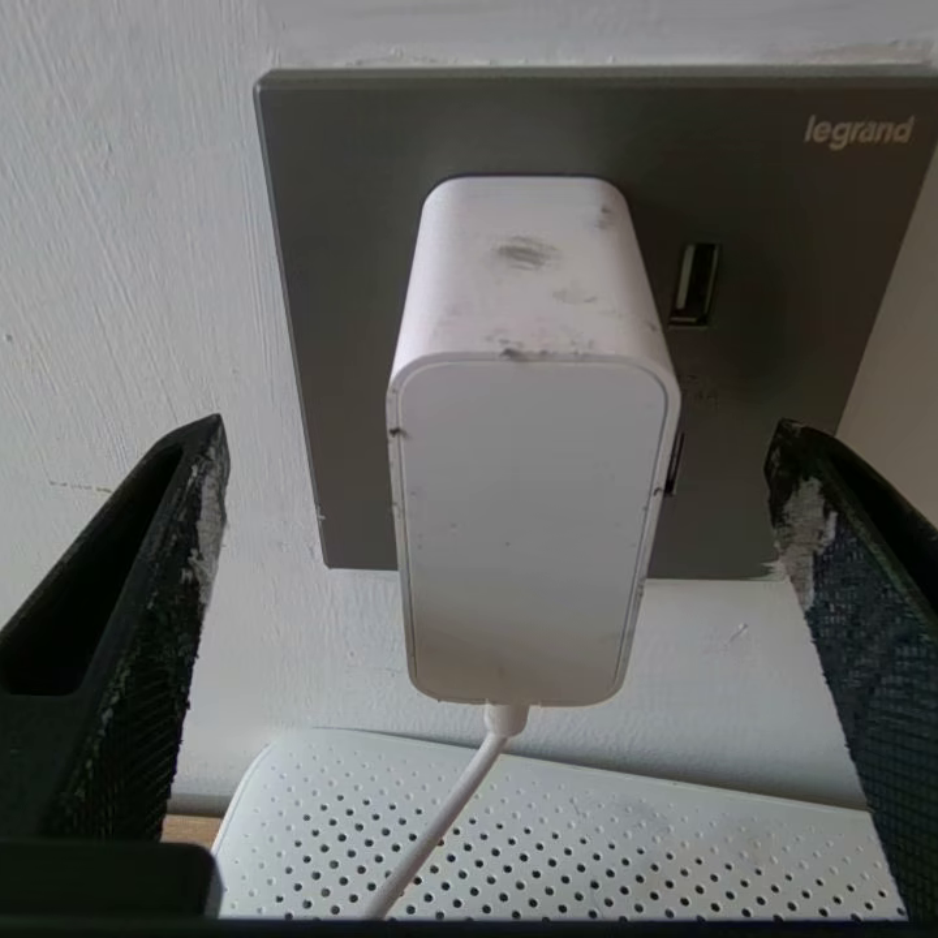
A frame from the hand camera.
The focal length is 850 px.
In terms of distance to the camera, between the router located at x=637, y=846 and the dark grey wall socket located at x=349, y=261 the larger belongs to the router.
The estimated width of the white adapter located at x=530, y=521 is 1.1 inches.
The real-world length of the white adapter located at x=530, y=521 comes to approximately 2.7 inches.
The distance from the camera to the white adapter located at x=530, y=521 is 3.6 inches.
